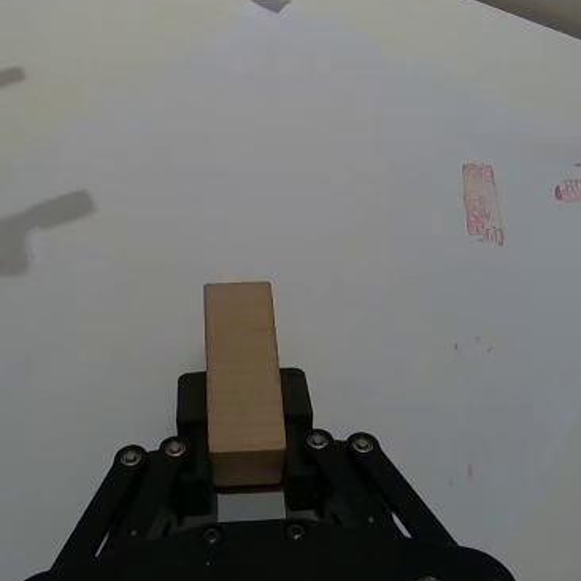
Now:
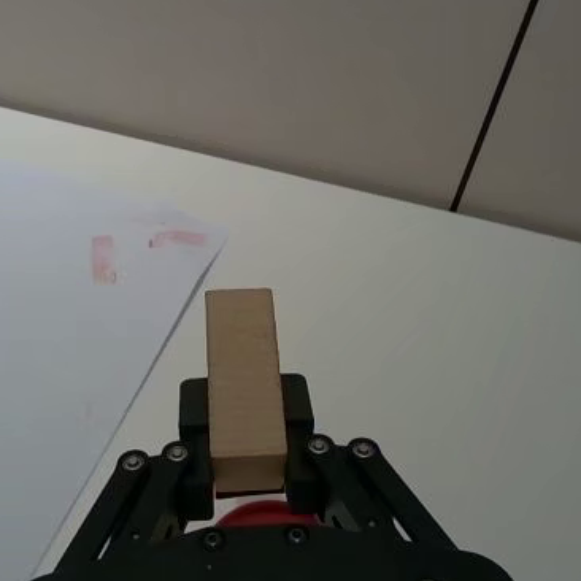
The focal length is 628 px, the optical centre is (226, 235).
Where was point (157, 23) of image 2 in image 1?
out of view
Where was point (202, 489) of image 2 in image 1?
on the gripper
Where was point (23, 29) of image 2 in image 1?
out of view
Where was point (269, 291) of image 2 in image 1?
moved
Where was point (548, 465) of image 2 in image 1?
out of view
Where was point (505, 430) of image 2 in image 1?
out of view
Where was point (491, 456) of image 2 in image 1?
out of view
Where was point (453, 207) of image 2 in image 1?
out of view
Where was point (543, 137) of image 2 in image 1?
out of view
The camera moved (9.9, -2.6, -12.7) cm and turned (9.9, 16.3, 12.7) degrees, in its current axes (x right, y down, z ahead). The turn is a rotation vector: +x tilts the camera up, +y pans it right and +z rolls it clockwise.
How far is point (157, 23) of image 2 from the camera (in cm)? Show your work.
Match in image 1: out of view, so can't triangulate
Depth ≈ 40.7 cm
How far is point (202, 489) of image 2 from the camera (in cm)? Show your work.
Match in image 1: it moves with the camera, so can't triangulate
Depth ≈ 14.5 cm
